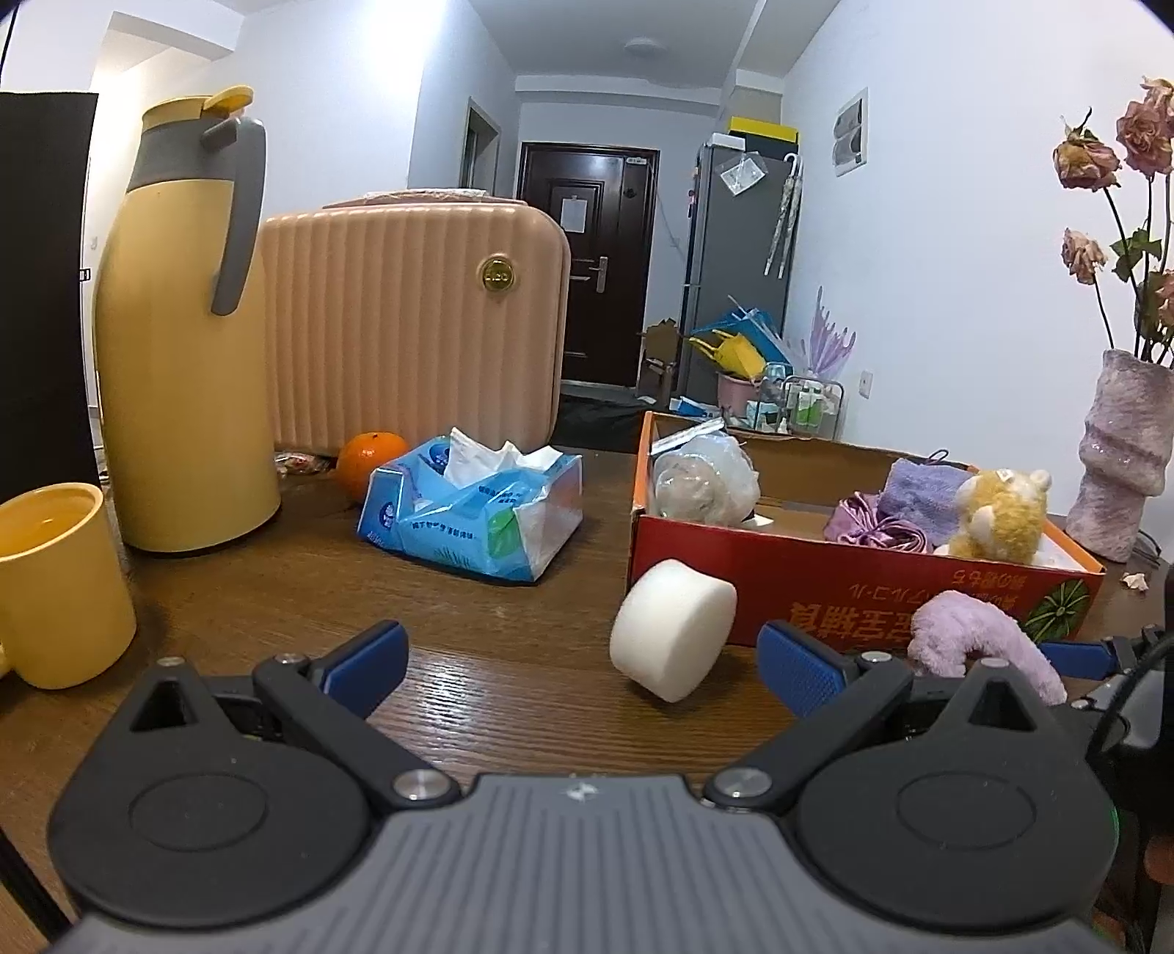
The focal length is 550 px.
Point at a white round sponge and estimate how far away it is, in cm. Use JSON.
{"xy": [672, 628], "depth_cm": 21.4}
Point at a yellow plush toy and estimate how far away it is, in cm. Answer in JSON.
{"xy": [1002, 514], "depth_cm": 23.6}
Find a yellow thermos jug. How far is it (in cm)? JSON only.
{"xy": [184, 353], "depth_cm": 26.2}
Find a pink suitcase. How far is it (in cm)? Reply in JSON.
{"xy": [412, 323], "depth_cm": 41.6}
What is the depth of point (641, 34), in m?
2.678
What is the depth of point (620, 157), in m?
3.981
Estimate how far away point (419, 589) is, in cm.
30.9
